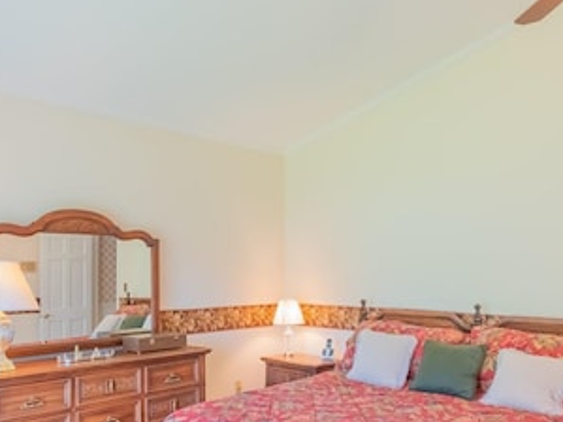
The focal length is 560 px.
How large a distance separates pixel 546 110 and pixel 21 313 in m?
3.90

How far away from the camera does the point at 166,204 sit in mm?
4680

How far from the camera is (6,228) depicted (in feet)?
12.1

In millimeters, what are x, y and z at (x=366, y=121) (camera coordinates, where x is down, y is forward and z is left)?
(-784, 5065, -757)

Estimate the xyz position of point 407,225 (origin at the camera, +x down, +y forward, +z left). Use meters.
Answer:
(0.13, 4.69, -1.06)

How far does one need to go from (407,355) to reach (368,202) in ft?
5.20

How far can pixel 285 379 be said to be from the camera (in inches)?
185

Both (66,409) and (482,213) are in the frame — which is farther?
(482,213)

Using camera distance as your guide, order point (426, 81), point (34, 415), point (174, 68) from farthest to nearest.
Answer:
point (426, 81) > point (174, 68) > point (34, 415)

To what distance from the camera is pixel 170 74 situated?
13.0 ft

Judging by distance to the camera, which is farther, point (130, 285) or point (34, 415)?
point (130, 285)

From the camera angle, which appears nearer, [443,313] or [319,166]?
[443,313]

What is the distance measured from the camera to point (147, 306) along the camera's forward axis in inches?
175

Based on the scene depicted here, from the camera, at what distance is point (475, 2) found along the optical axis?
3.80 metres

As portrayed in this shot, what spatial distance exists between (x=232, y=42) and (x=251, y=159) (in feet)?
5.89

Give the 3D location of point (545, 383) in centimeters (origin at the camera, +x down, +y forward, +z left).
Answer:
(100, 312, -152)

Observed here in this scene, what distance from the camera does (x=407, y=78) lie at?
184 inches

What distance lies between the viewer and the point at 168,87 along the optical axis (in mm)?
4131

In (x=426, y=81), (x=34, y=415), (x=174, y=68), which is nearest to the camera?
(x=34, y=415)

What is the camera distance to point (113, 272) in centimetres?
425

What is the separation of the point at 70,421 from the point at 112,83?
89.2 inches

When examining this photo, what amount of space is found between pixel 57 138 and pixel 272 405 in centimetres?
241

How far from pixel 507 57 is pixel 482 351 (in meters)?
2.17
